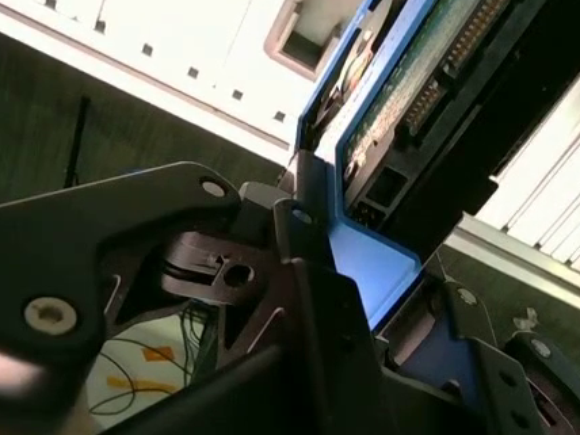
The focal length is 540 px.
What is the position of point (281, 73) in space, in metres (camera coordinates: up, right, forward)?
(0.118, -0.007, 0.450)

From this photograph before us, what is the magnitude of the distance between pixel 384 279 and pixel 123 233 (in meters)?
0.070

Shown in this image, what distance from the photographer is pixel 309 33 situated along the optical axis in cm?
42.3

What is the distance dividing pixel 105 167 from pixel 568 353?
1465 mm

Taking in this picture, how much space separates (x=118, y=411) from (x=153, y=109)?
0.925m

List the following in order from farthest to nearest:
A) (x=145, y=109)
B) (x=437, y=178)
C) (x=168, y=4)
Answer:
1. (x=145, y=109)
2. (x=168, y=4)
3. (x=437, y=178)

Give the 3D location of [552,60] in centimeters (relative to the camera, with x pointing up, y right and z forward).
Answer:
(3.1, 5.2, 10.6)

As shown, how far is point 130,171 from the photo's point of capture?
1410 mm

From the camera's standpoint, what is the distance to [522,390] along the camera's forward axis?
0.309ft

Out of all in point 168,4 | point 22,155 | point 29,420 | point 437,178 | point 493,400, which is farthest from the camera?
point 22,155

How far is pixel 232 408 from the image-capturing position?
7.1 cm

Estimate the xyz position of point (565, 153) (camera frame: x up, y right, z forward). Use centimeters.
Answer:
(5.6, 24.2, 46.3)

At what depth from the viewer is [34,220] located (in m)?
0.083

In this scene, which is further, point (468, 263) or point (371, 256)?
point (468, 263)

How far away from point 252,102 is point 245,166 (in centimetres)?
92.4

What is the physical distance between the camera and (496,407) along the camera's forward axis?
0.087 meters

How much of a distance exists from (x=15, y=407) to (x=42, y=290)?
1.5 cm

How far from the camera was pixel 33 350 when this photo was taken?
0.212 ft

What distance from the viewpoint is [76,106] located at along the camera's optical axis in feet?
4.390

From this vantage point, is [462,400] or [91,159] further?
[91,159]

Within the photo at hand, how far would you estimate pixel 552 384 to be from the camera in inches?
4.34

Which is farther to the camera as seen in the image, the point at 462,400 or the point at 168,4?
the point at 168,4

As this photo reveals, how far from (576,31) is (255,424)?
93 mm
